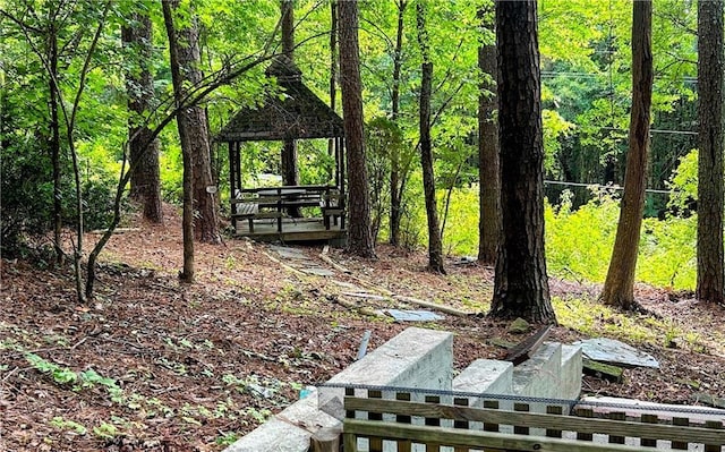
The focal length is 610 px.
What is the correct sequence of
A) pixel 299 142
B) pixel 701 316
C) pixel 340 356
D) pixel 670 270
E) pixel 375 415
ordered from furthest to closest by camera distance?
pixel 299 142 > pixel 670 270 > pixel 701 316 > pixel 340 356 > pixel 375 415

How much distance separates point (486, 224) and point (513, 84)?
6951 millimetres

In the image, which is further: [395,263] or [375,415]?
[395,263]

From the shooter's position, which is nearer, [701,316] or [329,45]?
[701,316]

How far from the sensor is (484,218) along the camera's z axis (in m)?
13.4

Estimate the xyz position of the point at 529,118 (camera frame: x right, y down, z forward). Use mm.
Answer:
(1845, -1189, 6750)

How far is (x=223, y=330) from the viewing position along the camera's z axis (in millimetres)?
5414

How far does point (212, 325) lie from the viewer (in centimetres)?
549

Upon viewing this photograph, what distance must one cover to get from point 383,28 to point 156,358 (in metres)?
11.2

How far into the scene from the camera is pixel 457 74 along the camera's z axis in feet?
41.9

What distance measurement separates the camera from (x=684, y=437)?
7.13 ft

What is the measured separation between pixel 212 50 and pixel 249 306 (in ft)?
23.7

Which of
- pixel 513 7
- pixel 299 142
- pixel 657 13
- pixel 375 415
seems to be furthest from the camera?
pixel 299 142

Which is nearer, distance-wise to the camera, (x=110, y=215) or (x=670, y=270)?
(x=110, y=215)

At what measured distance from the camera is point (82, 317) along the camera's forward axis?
15.7ft

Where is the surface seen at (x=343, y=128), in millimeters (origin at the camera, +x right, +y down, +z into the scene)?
(-403, -2100, 13172)

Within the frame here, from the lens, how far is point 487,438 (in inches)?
89.4

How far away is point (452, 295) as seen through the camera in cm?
1002

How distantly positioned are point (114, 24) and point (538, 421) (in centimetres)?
500

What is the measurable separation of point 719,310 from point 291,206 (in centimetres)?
895

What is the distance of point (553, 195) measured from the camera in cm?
3017

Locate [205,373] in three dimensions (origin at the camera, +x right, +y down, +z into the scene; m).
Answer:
(-1.10, 1.03, 4.29)

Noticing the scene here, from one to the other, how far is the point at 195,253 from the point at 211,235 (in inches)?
52.5
